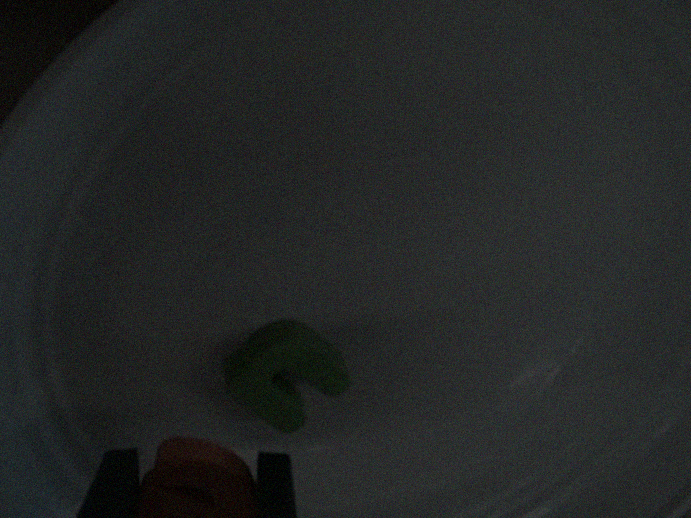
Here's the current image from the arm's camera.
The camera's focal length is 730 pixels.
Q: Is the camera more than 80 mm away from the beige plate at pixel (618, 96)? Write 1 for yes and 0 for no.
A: 1
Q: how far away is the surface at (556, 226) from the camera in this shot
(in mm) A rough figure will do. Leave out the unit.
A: 180
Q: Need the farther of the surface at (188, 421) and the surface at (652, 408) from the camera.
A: surface at (652, 408)
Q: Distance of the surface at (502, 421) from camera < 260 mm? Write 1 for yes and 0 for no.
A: 1
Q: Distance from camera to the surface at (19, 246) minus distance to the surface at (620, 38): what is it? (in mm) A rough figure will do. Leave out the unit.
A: -23
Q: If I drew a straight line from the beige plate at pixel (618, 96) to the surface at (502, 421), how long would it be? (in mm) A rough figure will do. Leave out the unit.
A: 91
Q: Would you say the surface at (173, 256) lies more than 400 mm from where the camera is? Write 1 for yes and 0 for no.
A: 0
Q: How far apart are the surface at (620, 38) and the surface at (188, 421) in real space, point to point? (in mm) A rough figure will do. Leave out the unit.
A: 130
